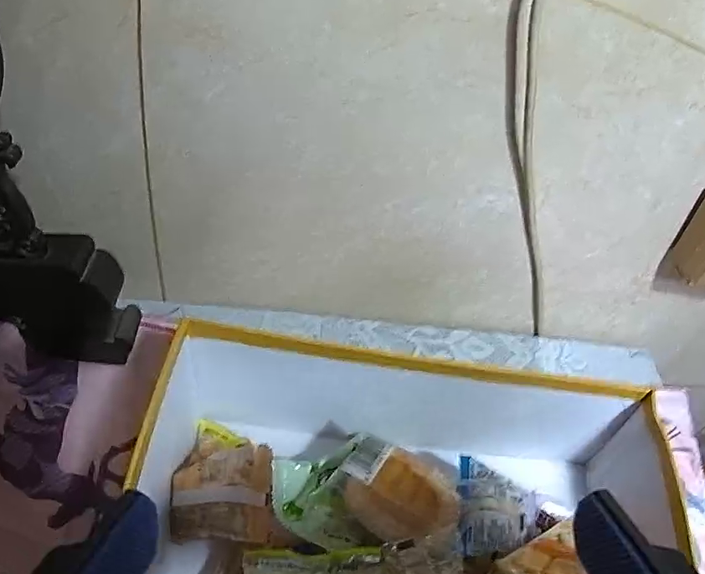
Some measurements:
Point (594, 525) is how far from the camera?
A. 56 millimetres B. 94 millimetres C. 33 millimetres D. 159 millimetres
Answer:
B.
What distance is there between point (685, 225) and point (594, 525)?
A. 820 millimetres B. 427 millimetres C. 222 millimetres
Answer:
B.
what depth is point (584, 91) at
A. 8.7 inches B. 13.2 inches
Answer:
B.
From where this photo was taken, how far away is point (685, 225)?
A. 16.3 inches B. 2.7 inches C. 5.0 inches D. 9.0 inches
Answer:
A.
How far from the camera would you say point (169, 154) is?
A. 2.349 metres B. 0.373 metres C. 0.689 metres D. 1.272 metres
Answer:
B.
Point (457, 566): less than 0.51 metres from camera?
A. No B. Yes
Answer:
B.
